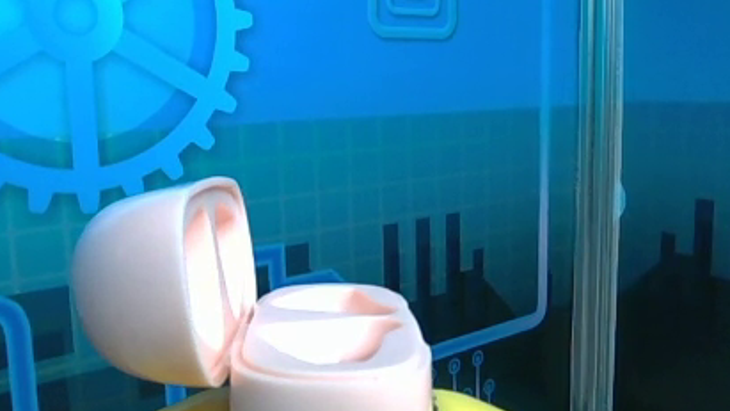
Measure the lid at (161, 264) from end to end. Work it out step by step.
Real size ≈ 2.0 cm
Opposite edges: (149, 195), (183, 385)
Size in pixels = √((183 − 149)² + (385 − 195)²) = 193 px
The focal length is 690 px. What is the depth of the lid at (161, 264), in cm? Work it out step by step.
Distance from the camera = focal length × real size / size in pixels = 690 × 2.0 / 193 = 7.2 cm
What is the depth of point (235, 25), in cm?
57.7
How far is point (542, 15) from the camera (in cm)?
79.2
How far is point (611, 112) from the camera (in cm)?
82.2
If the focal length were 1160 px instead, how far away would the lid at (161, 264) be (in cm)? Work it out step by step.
Distance from the camera = focal length × real size / size in pixels = 1160 × 2.0 / 193 = 12.0 cm
